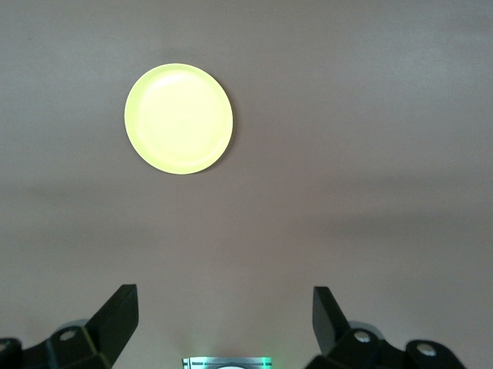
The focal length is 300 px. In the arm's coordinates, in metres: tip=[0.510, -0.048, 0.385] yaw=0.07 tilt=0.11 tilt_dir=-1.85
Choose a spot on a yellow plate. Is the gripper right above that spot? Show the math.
Yellow plate: pixel (179, 114)
Spot straight below the gripper: (248, 171)
Offset right in the picture ≈ -0.119 m
Offset up in the picture ≈ 0.103 m
Picture right, in the arm's axes = (cos(yaw), sin(yaw)) = (cos(0.07), sin(0.07)) = (0.998, 0.070)
Picture up, in the arm's axes = (-sin(yaw), cos(yaw)) = (-0.070, 0.998)
Move = offset right * picture right + offset up * picture up = -0.119 * (0.998, 0.070) + 0.103 * (-0.070, 0.998) = (-0.126, 0.094) m
New position = tip + move = (0.510, -0.048) + (-0.126, 0.094) = (0.384, 0.046) m
Length of the move = sqrt((-0.126)^2 + 0.094^2) = 0.157 m
Lined up (within 0.02 m)? 0.157 >= 0.02, so no
